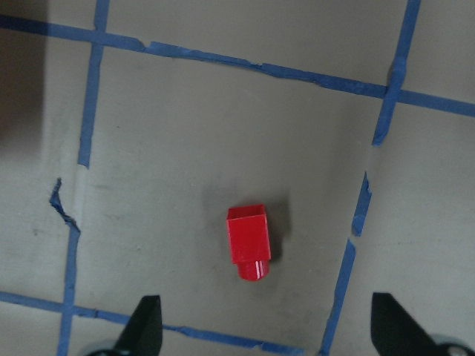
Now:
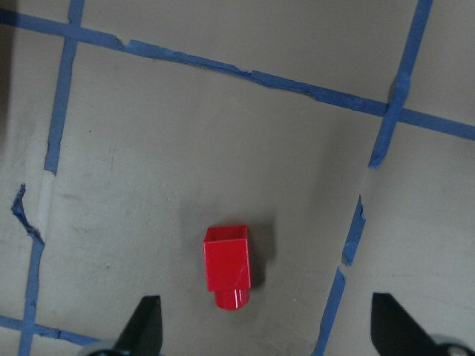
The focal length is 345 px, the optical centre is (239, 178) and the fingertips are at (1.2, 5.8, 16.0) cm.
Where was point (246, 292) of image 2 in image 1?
[266, 264]
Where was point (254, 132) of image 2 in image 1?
[267, 119]
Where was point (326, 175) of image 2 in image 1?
[334, 154]
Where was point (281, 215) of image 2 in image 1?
[295, 193]
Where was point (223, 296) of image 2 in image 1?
[245, 268]
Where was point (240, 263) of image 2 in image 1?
[260, 237]
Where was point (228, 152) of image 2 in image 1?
[244, 139]
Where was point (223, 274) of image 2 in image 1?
[245, 248]
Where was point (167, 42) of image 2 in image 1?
[184, 42]
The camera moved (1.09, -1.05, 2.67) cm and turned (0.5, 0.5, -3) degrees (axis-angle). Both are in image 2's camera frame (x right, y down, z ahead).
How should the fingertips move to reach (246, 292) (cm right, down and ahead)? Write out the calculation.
In image 1: (266, 264)
Lens distortion: small
With the camera's turn undone = (266, 264) rotated by (-0.5, -0.5, 3) degrees = (258, 268)
Parallax in y = 268 - 292 = -24 px
Pixels from centre = 268 - 178 = 90 px
Depth = (focal length * move down - pixels from centre * move ahead) / parallax = (345 * (-1.05) - 90 * 2.67) / (-24) = (-362.25 - 240.3) / (-24) = -602.55 / (-24) = 25.1 cm
Right of the camera = (x - centre x) * depth / focal length = (246 - 239) * 25.1 / 345 = 0.5 cm
Down from the camera = (y - centre y) * depth / focal length = (292 - 178) * 25.1 / 345 = 8.3 cm
From the fingertips = (right, down, depth) - fingertips = (0.5, 8.3, 25.1) - (1.2, 5.8, 16.0) = (-0.7, 2.5, 9.1) cm
Would the fingertips close on that exact spot? no
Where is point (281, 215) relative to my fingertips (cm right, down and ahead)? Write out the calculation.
In image 1: (295, 193)
Lens distortion: small
With the camera's turn undone = (295, 193) rotated by (-0.5, -0.5, 3) degrees = (291, 199)
Parallax in y = 199 - 215 = -16 px
Pixels from centre = 199 - 178 = 21 px
Depth = (focal length * move down - pixels from centre * move ahead) / parallax = (345 * (-1.05) - 21 * 2.67) / (-16) = (-362.25 - 56.07) / (-16) = -418.32 / (-16) = 26.1 cm
Right of the camera = (x - centre x) * depth / focal length = (281 - 239) * 26.1 / 345 = 3.2 cm
Down from the camera = (y - centre y) * depth / focal length = (215 - 178) * 26.1 / 345 = 2.8 cm
From the fingertips = (right, down, depth) - fingertips = (3.2, 2.8, 26.1) - (1.2, 5.8, 16.0) = (2.0, -3.0, 10.1) cm
Would the fingertips close on that exact spot? no
